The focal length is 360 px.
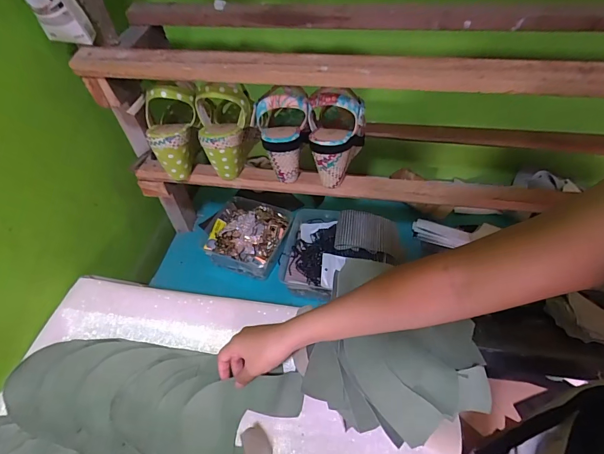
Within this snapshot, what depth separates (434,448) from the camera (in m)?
0.446

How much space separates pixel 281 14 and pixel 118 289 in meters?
0.511

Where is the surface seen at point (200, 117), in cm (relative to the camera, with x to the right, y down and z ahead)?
(-16.1, -17.4, 58.3)

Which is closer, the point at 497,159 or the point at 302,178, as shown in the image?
the point at 302,178

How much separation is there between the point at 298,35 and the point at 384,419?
2.172 feet

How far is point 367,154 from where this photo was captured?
926mm

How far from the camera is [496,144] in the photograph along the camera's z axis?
0.664 metres

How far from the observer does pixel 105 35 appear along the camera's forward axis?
1.824 ft

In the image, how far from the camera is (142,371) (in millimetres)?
519

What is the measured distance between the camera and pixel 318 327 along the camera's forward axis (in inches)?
16.52

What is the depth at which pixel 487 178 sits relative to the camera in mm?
936

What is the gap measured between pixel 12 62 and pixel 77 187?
20.3 centimetres

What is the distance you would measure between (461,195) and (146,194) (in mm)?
544

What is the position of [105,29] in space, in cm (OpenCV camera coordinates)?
(-29.3, -29.5, 55.2)

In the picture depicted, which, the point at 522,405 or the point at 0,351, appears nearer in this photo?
the point at 0,351

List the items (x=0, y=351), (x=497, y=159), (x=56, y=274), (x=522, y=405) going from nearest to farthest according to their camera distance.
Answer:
(x=0, y=351) → (x=56, y=274) → (x=497, y=159) → (x=522, y=405)

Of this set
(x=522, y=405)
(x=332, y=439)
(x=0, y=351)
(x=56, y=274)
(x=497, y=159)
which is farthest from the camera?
(x=522, y=405)

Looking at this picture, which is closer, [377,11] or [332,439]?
[332,439]

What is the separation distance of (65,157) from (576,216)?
0.693m

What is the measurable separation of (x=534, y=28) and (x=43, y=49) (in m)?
0.693

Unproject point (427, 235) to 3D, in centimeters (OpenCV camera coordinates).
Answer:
(27.4, 1.8, 78.9)

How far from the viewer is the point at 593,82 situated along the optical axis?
0.397 meters

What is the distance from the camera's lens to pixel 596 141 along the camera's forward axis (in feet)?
2.071
